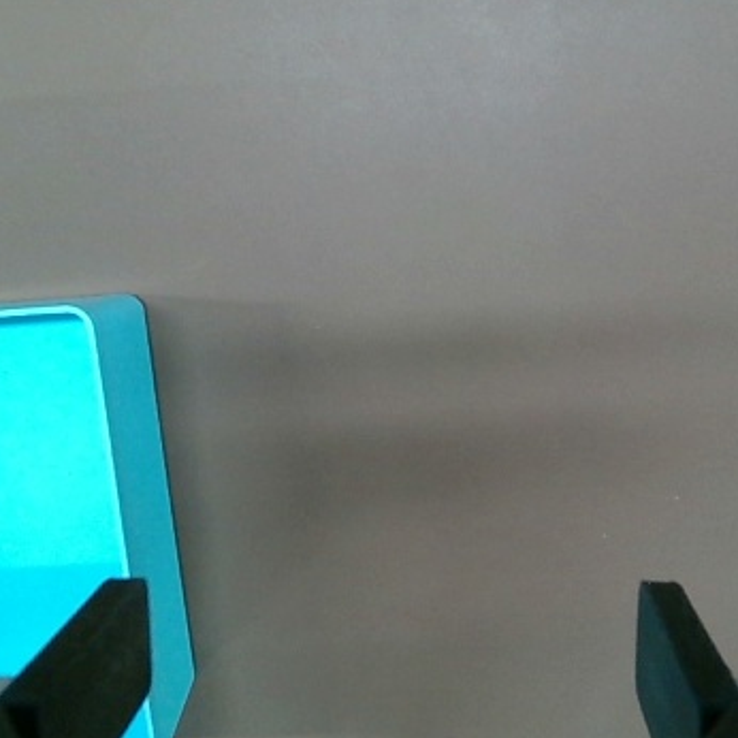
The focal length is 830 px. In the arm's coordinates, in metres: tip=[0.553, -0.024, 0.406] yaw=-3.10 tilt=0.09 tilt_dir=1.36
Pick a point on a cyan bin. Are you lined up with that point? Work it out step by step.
Cyan bin: at (124, 470)
Spot straight below the gripper: (449, 271)
Gap right in the picture ~ -0.202 m
Gap up in the picture ~ -0.108 m
Picture right, in the arm's axes = (cos(yaw), sin(yaw)) = (cos(-3.10), sin(-3.10)) = (-0.999, -0.042)
Picture up, in the arm's axes = (-sin(yaw), cos(yaw)) = (0.042, -0.999)
Move = gap right * picture right + gap up * picture up = -0.202 * (-0.999, -0.042) + (-0.108) * (0.042, -0.999) = (0.197, 0.116) m
Goal = tip + move = (0.553, -0.024) + (0.197, 0.116) = (0.750, 0.092) m
Distance to move = sqrt(0.197**2 + 0.116**2) = 0.229 m
Lined up (within 0.02 m)? 0.229 >= 0.02, so no
